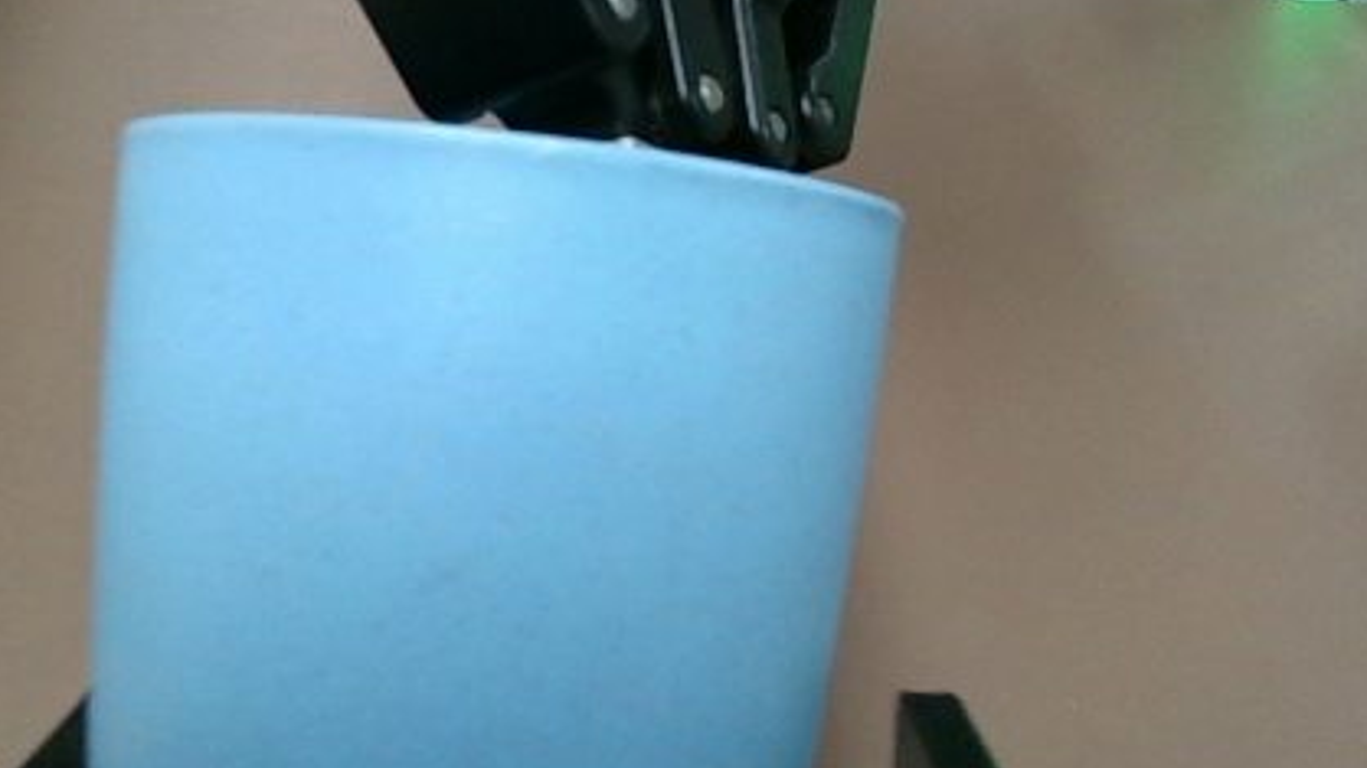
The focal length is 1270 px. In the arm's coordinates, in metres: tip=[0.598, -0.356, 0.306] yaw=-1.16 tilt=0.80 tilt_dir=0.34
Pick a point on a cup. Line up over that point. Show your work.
Cup: at (488, 550)
Going straight down, the gripper lands at: (532, 715)
Offset right in the image ≈ -0.004 m
Offset up in the image ≈ -0.009 m (as if seen from straight overhead; perspective puts the point's pixel above the landing spot)
Image right, in the arm's axes = (cos(yaw), sin(yaw)) = (cos(-1.16), sin(-1.16)) = (0.399, -0.917)
Image up, in the arm's axes = (-sin(yaw), cos(yaw)) = (0.917, 0.399)
Move = offset right · image right + offset up · image up = -0.004 · (0.399, -0.917) + (-0.009) · (0.917, 0.399) = (-0.010, 0.000) m
New position = tip + move = (0.598, -0.356) + (-0.010, 0.000) = (0.588, -0.356) m
Distance to move = √((-0.010)² + 0.000²) = 0.010 m
Lined up before the move (within 0.02 m)? 0.010 < 0.02, so yes
